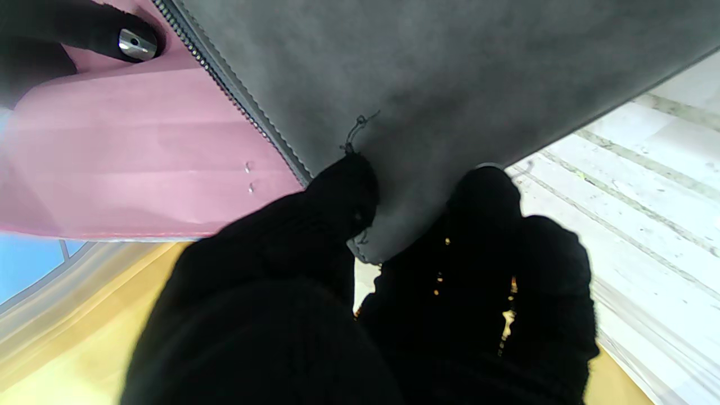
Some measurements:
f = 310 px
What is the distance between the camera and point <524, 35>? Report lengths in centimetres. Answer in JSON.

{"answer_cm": 11}

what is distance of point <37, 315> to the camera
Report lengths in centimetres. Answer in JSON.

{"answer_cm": 57}

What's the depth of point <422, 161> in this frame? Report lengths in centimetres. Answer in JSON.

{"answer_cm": 12}

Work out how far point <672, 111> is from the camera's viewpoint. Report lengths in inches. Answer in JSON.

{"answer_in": 6}

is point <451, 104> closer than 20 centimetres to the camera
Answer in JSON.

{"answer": true}

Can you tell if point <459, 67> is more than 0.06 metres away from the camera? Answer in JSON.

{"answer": true}

